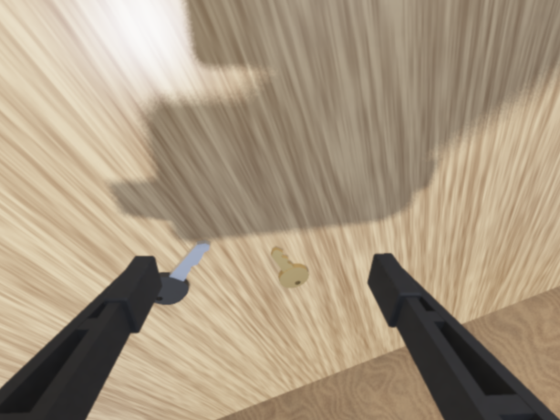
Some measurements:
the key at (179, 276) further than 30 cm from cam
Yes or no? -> No
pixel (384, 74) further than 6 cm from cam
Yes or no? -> Yes
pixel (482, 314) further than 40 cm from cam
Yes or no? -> No
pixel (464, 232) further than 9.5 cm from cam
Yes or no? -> Yes
